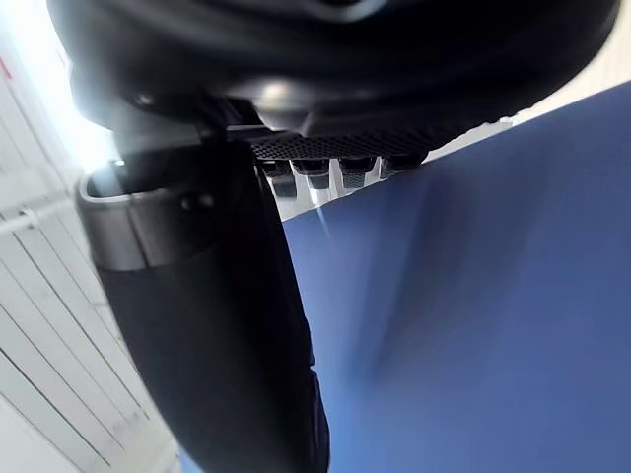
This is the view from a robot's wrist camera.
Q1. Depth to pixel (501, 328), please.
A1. approximately 99 millimeters

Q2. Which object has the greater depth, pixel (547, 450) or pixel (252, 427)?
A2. pixel (547, 450)

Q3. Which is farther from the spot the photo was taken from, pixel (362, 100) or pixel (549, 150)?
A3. pixel (549, 150)

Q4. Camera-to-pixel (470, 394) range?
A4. approximately 101 millimeters

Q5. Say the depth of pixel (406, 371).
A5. approximately 114 millimeters

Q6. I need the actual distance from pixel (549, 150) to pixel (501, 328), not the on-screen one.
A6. approximately 62 millimeters

